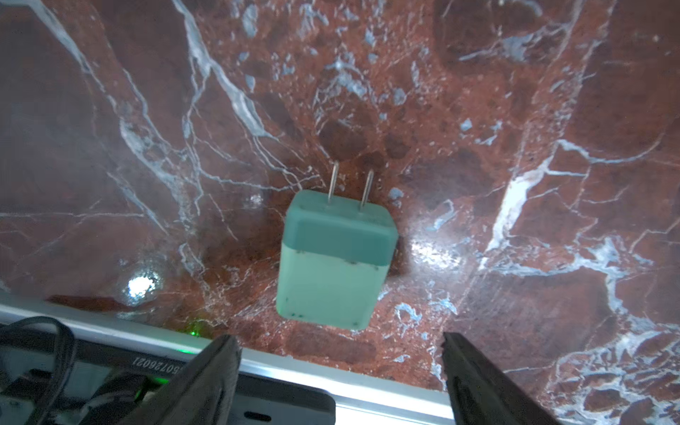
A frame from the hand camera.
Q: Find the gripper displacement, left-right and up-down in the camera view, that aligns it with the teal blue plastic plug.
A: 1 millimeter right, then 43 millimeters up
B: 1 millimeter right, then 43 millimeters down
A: A
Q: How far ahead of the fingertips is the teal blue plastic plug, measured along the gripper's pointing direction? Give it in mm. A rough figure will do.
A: 8 millimeters
